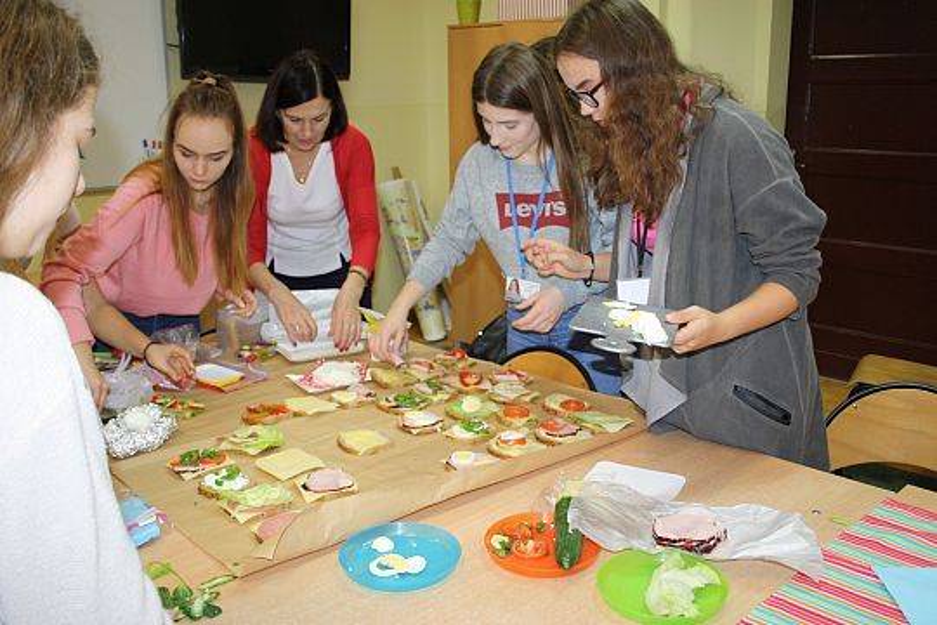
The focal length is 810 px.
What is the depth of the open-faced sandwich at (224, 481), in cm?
144.1
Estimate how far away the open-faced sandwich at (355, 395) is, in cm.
189.6
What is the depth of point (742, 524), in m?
1.244
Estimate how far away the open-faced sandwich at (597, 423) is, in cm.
169.5
